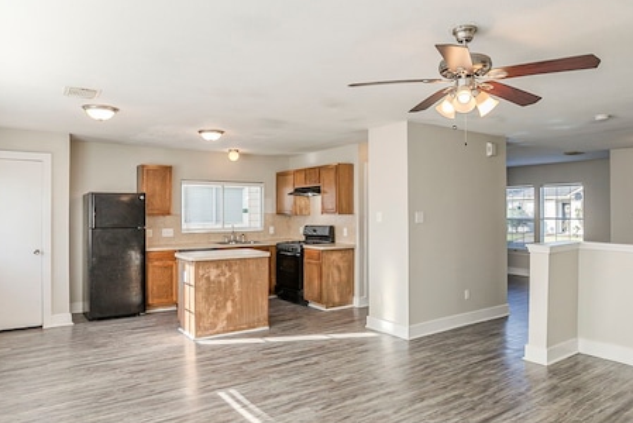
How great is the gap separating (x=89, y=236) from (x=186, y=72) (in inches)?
150

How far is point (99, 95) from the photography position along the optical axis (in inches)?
156

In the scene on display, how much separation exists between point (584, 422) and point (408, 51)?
275cm

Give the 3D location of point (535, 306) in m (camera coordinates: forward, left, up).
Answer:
(4.36, -2.11, -0.92)

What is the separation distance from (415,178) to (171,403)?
11.0 ft

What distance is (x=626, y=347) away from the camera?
426cm

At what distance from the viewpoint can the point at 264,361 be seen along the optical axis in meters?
4.35

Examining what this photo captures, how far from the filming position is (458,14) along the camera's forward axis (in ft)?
7.74

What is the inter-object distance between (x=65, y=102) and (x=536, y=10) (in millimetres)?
3913

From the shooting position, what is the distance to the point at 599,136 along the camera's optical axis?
6.15 meters

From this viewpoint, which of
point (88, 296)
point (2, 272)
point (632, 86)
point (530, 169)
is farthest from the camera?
point (530, 169)

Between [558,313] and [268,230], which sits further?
[268,230]

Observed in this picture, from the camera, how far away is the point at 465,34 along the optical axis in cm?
253

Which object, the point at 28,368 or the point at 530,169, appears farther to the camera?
the point at 530,169

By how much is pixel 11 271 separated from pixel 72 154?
183 cm

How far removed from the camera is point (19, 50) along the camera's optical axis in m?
2.90

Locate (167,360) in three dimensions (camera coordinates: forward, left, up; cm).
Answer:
(442, 145, -145)

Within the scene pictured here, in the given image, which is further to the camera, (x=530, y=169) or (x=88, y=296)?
(x=530, y=169)

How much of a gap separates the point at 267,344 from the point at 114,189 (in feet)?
11.8

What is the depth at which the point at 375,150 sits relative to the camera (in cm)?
554

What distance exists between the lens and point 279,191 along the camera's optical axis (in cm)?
826

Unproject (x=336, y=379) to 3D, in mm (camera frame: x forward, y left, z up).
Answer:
(3855, -168, -1437)

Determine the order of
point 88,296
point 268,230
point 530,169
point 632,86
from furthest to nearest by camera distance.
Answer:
point 530,169 > point 268,230 > point 88,296 > point 632,86
